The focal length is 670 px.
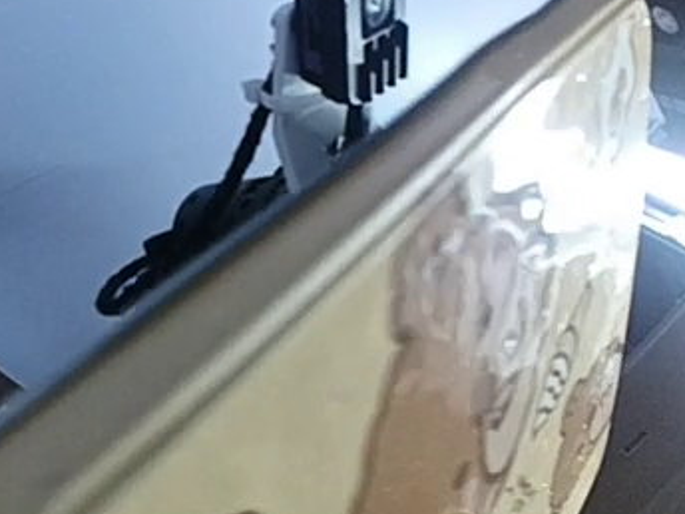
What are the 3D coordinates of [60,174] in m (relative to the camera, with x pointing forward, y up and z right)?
(0.754, 0.100, -0.338)

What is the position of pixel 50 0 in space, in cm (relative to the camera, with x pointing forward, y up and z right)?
(67.7, 29.5, -32.9)

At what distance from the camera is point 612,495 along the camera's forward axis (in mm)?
2638

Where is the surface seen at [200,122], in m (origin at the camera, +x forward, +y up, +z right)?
(0.786, 0.163, -0.171)

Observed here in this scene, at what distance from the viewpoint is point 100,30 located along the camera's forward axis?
27.89 inches

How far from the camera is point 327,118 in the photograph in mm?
222

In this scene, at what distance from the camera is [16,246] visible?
76.7 cm

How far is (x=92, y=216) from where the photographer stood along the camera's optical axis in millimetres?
785

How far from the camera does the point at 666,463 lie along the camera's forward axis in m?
2.549

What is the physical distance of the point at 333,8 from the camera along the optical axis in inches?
7.59

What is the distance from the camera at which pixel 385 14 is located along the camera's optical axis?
206 mm

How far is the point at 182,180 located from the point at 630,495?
99.62 inches

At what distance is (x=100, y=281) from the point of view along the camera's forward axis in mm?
819
